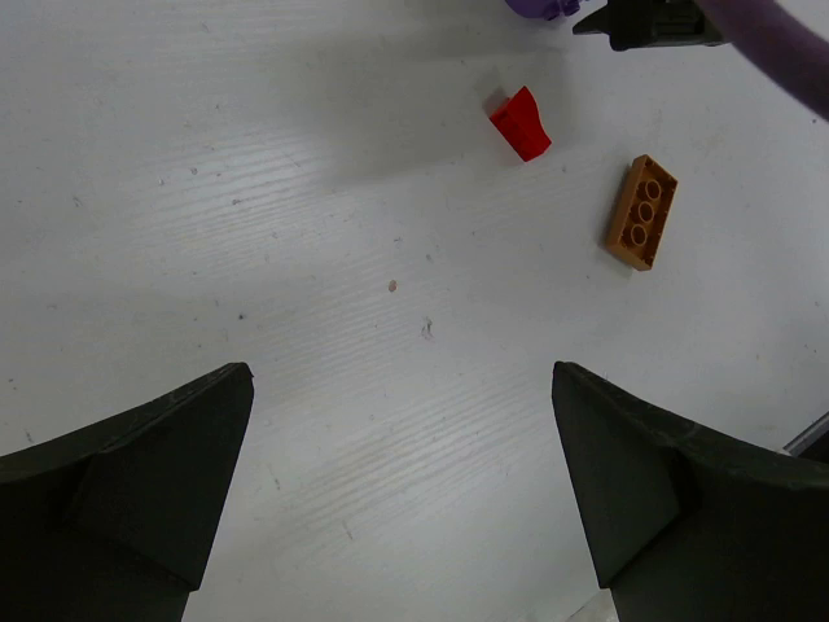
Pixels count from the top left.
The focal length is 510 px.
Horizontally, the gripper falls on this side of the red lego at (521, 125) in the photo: left
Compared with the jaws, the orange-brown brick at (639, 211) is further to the right in the image.
